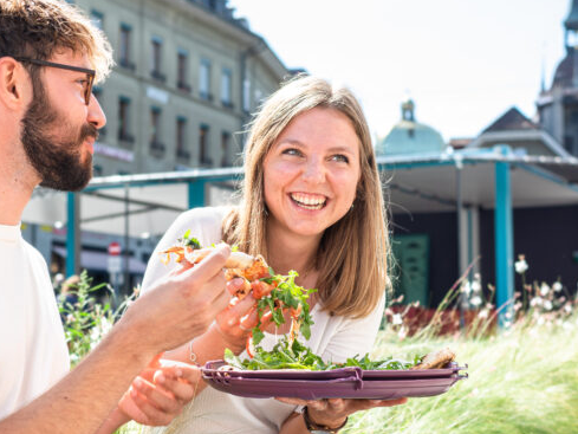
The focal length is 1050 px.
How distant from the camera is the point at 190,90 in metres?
41.2

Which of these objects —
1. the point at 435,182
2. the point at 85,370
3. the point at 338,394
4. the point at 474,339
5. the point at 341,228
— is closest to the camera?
the point at 85,370

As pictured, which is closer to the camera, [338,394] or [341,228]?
[338,394]

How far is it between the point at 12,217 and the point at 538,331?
519 cm

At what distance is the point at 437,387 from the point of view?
193cm

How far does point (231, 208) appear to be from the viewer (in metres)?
2.89

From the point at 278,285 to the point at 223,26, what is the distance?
41826 mm

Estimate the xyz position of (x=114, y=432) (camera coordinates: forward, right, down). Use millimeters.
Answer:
(2251, -381, 469)

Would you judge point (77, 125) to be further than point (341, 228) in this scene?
No

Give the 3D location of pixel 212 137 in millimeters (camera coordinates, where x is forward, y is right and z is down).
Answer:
(43279, -3169, -3247)

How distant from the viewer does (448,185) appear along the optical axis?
45.0ft

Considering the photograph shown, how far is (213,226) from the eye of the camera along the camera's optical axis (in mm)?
2812

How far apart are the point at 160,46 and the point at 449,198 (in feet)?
85.9

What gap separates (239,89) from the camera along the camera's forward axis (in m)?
45.2

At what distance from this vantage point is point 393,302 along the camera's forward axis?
16.5 feet

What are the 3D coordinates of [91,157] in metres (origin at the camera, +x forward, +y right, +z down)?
(1.84, -0.35, -0.10)

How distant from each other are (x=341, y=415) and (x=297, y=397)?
1.22ft

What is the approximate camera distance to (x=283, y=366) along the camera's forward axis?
2.04 m

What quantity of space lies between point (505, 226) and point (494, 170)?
2.63 feet

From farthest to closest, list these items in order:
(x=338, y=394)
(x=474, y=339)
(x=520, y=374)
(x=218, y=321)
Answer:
(x=474, y=339) > (x=520, y=374) > (x=218, y=321) > (x=338, y=394)

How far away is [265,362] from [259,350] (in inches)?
4.1

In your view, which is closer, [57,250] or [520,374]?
[520,374]

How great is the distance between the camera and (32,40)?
1708mm
